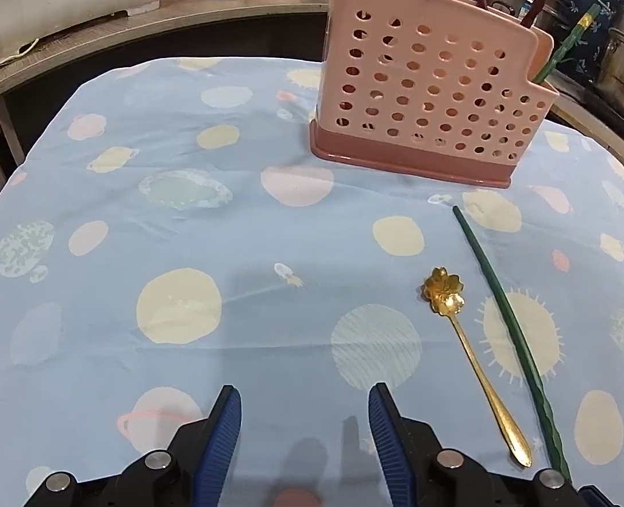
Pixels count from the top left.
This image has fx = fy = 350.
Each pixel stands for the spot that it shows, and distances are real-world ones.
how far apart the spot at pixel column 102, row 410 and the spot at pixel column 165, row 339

approximately 1.9 inches

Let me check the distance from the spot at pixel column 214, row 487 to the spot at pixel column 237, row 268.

approximately 5.1 inches

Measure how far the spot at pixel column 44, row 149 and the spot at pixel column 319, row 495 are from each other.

approximately 14.2 inches

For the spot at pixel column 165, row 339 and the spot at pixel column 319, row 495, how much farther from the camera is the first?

approximately 1.6 inches

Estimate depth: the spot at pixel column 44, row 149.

approximately 10.2 inches

